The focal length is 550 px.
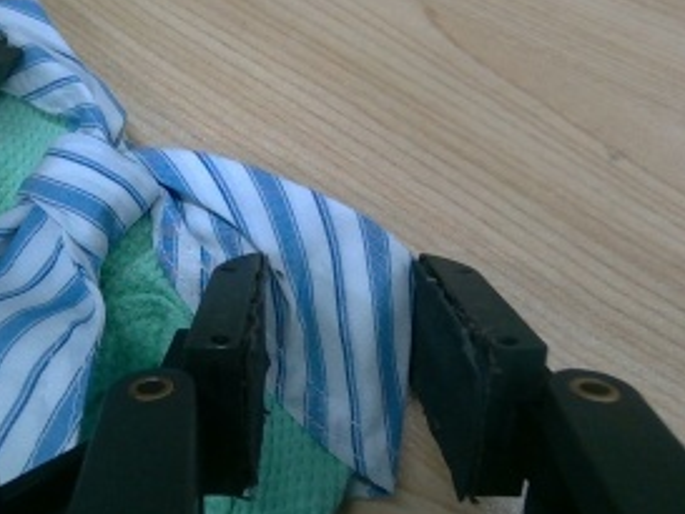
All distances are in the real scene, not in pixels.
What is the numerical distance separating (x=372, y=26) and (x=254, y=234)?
0.074m

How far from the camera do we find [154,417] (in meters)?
0.060

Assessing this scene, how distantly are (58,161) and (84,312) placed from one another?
2.7 centimetres

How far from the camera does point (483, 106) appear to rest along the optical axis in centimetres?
13.0

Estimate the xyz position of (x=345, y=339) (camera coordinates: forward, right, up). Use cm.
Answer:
(8.8, 0.0, -1.3)

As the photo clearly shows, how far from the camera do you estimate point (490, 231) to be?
0.120 m

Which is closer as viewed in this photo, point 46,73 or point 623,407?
point 623,407

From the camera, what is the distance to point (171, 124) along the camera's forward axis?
127mm

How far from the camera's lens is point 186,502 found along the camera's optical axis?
49 millimetres

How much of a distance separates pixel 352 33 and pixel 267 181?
0.063 metres

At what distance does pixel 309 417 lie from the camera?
0.289 feet

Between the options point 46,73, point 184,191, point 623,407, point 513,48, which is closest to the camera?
point 623,407

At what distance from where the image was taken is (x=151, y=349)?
0.090 meters

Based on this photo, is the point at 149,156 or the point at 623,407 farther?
the point at 149,156

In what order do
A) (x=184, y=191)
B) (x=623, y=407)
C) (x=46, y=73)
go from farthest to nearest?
(x=46, y=73) → (x=184, y=191) → (x=623, y=407)

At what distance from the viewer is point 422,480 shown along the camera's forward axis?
0.103 metres

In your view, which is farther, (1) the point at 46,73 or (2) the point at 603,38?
(2) the point at 603,38

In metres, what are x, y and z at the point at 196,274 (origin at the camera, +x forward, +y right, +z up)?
(0.091, -0.025, -0.003)

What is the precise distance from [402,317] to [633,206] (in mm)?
64

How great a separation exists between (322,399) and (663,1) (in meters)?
0.128

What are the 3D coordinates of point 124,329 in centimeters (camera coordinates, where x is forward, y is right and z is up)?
(9.1, -3.8, -1.3)

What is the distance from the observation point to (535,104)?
0.130 m
